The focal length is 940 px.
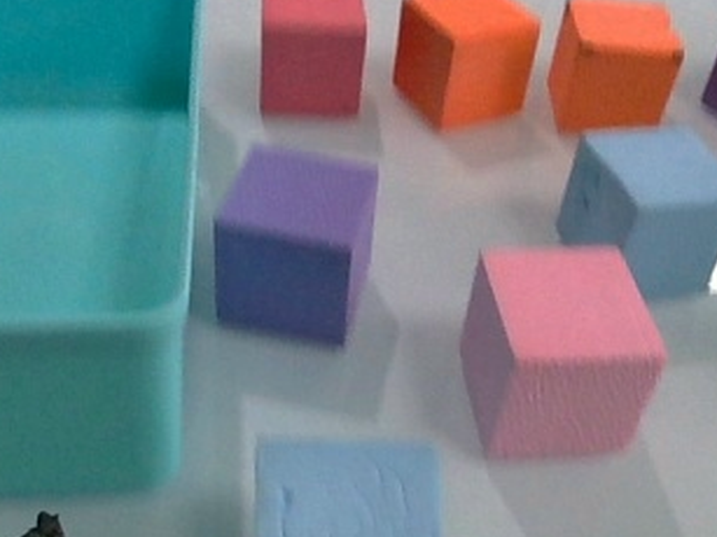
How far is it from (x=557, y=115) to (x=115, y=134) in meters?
0.261

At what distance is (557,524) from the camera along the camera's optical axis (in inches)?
14.07

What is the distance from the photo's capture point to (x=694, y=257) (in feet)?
1.447

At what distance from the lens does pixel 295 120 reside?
554 mm

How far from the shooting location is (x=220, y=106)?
0.562 metres

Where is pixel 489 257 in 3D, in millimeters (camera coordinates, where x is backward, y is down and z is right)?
(-376, -4, 52)

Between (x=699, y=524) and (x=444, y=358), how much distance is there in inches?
4.93

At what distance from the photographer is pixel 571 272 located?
1.216 feet

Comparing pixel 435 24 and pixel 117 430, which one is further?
pixel 435 24

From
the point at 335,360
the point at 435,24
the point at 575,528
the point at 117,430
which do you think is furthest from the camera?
the point at 435,24

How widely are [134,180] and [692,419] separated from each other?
11.82 inches

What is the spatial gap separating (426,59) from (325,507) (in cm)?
33.2

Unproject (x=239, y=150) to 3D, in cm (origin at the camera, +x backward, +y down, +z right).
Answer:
(-52.7, -6.6, -6.7)

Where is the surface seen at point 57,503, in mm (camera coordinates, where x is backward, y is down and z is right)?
(-342, 88, -113)

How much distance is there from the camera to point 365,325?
0.429 meters

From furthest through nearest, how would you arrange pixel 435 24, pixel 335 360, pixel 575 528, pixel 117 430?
pixel 435 24, pixel 335 360, pixel 575 528, pixel 117 430

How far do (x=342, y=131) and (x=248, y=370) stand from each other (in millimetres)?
196

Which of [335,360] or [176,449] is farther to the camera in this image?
[335,360]

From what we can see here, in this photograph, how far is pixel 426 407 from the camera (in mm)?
396

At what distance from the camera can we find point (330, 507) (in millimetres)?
279

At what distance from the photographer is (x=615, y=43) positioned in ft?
1.734
